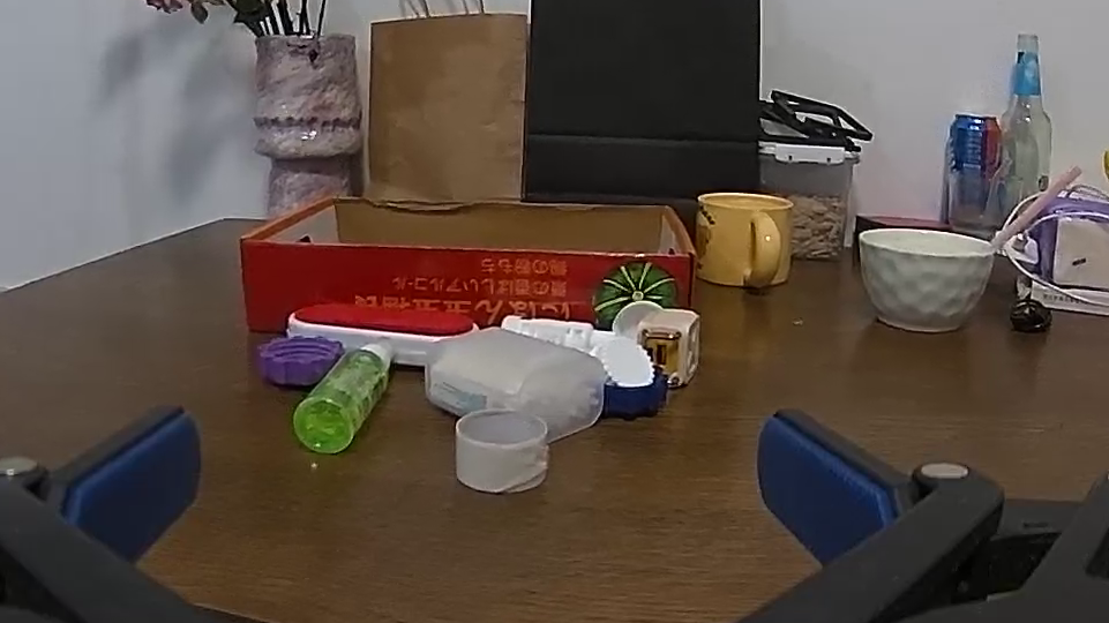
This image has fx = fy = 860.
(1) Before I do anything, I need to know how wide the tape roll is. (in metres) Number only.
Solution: 0.042
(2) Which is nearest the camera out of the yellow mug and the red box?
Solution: red box
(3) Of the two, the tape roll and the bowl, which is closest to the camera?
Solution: tape roll
